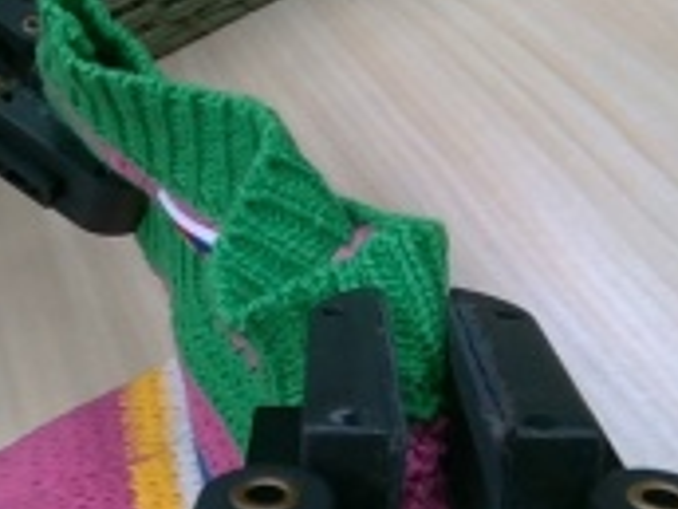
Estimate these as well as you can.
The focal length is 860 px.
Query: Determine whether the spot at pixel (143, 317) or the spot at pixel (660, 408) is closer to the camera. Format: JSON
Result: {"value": "spot at pixel (660, 408)"}
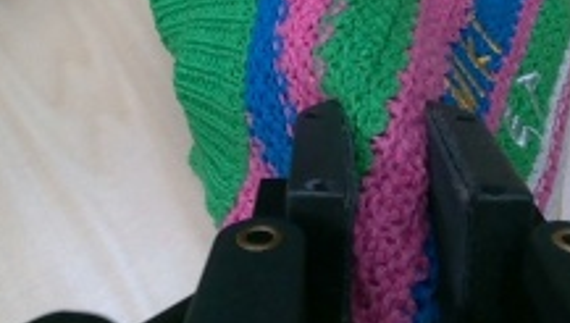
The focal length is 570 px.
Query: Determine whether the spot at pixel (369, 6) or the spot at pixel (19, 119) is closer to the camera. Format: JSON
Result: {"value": "spot at pixel (369, 6)"}
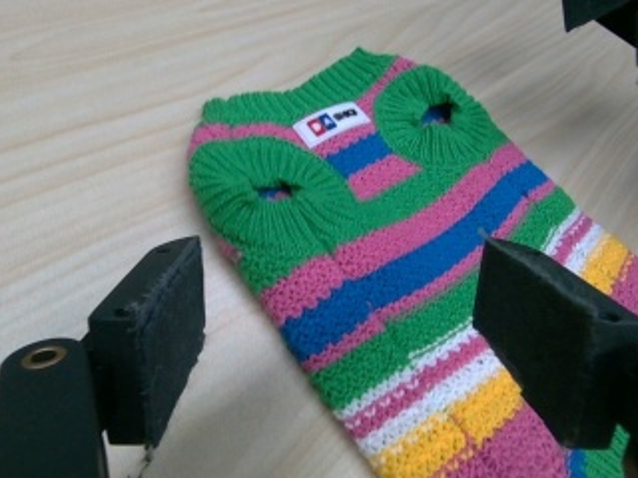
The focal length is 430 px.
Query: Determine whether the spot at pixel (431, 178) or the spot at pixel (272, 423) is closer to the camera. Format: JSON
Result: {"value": "spot at pixel (272, 423)"}
